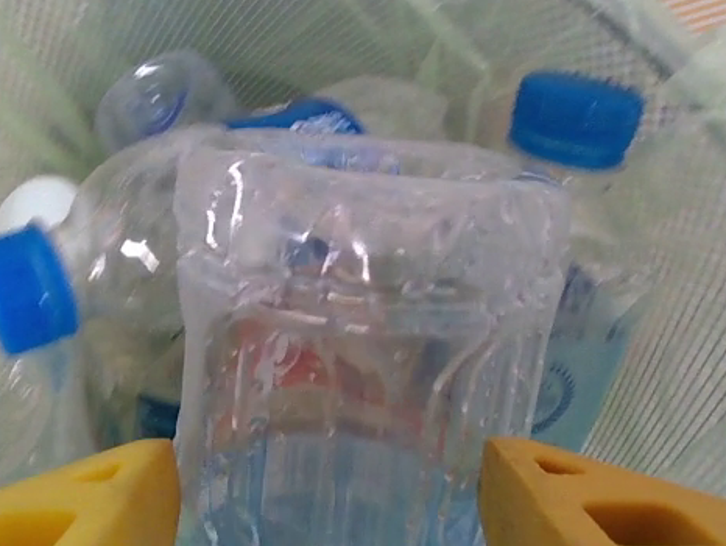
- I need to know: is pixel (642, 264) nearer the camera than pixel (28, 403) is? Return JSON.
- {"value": false}
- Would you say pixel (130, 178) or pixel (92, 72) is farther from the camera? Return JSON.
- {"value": "pixel (92, 72)"}
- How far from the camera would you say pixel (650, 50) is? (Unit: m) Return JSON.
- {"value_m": 0.160}
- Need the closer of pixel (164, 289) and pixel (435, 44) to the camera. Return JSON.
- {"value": "pixel (164, 289)"}
